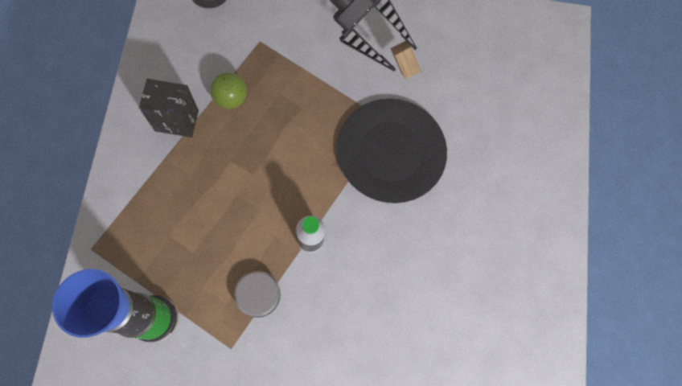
[request] Does the surface at (x=277, y=203) sit beyond the 80 centimetres mark from the camera?
[reply] yes
[request] Does the block @ (x=405, y=59) sit beyond the 230 centimetres mark from the camera?
[reply] no
[request] Does the cup @ (x=89, y=303) sit beyond the 49 centimetres mark from the camera?
[reply] yes
[request] Does the plate @ (x=392, y=150) sit beyond the 90 centimetres mark from the camera?
[reply] yes
